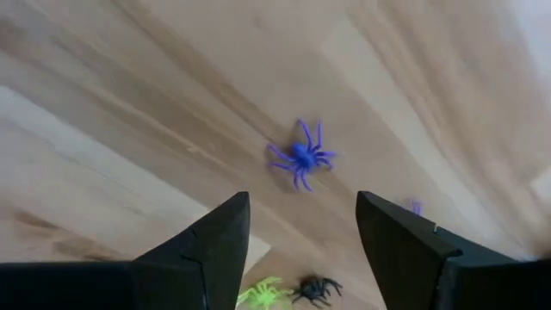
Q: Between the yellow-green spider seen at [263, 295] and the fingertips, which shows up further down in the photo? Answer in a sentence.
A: The yellow-green spider seen at [263, 295] is further down in the photo.
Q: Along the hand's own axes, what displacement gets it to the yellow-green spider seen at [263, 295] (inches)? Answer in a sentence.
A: Go 0.8 in left, 3.3 in down and 1.2 in forward.
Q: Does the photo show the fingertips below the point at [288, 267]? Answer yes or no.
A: No.
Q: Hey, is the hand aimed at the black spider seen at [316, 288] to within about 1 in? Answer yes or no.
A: No
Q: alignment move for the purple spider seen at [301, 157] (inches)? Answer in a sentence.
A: Shift 0.0 in left and 0.3 in up.
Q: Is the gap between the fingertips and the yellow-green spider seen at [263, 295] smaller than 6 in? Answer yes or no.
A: Yes
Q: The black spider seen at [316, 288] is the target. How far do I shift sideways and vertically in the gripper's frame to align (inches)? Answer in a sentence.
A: The sideways and vertical offset from the gripper's axis to the black spider seen at [316, 288] is 0.5 in right and 3.3 in down.
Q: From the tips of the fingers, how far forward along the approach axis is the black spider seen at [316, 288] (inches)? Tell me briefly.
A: 1.5 in more.
